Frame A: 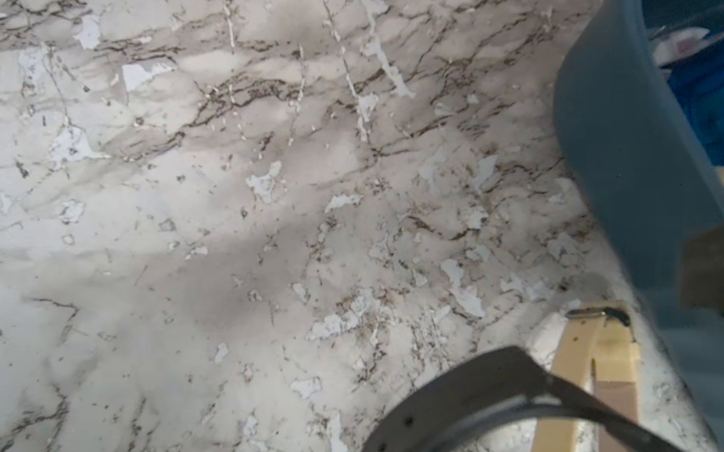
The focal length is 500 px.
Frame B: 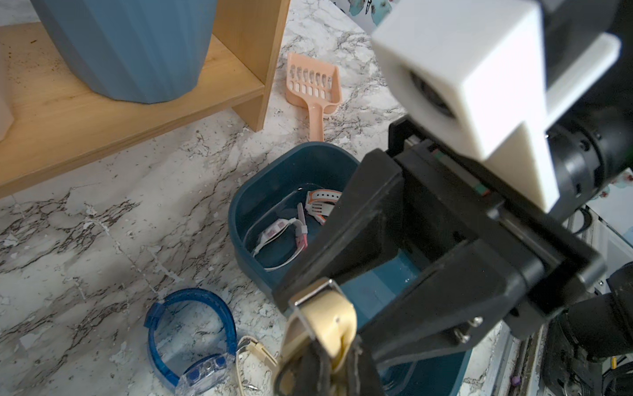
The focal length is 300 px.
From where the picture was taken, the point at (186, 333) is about 26.2 cm away.
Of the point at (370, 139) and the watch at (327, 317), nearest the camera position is the watch at (327, 317).
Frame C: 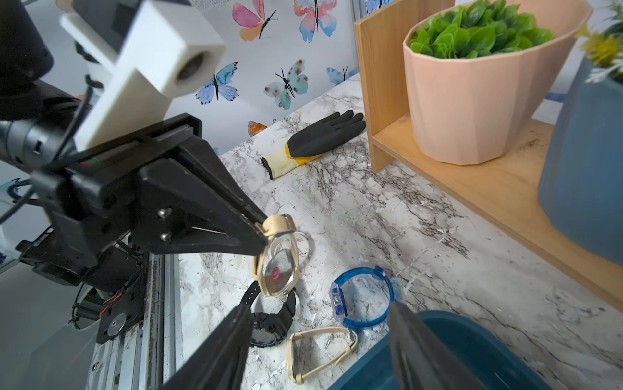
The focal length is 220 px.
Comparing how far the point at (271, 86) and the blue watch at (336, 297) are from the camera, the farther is the point at (271, 86).
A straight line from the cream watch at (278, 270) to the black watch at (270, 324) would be 13.4 cm long.
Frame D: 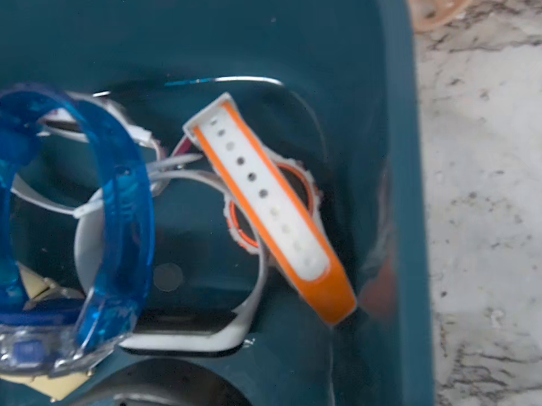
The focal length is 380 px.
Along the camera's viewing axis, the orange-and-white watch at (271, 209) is 10.1 cm out.
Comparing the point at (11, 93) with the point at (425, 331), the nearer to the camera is the point at (425, 331).
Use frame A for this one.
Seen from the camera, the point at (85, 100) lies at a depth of 18.1 cm.
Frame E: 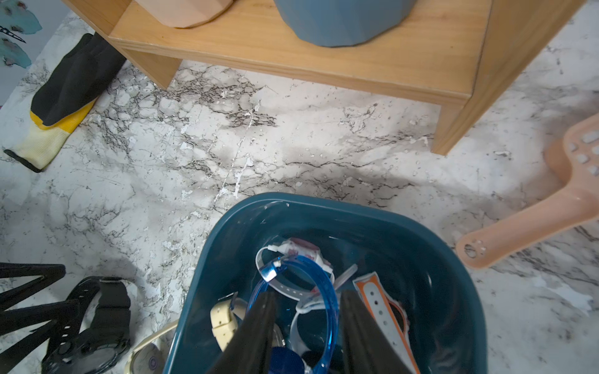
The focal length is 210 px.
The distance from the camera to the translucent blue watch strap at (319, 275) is 14.8 cm.
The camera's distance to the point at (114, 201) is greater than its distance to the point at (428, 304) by 11.6 cm.
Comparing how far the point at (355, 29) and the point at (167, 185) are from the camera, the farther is the point at (167, 185).
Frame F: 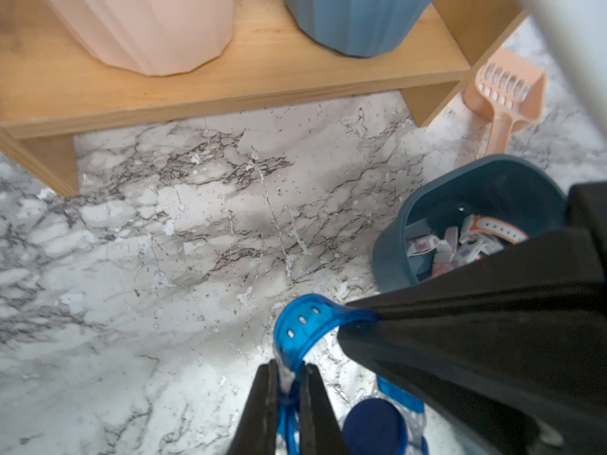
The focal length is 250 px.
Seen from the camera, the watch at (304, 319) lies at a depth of 9.5 cm.
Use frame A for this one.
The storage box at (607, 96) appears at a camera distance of 15.8 cm.
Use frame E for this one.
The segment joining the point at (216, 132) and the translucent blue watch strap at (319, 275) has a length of 20.0 cm.
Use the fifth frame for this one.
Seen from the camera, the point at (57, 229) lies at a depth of 27.2 cm.
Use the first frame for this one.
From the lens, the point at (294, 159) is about 18.7 cm away.
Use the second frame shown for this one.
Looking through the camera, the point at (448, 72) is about 5.2 cm away.
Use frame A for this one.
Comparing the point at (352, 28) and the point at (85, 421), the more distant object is the point at (352, 28).
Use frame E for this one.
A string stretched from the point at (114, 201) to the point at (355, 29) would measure 32.0 cm.
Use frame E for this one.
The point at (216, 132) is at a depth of 25.7 cm.
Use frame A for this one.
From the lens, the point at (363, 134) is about 19.3 cm away.
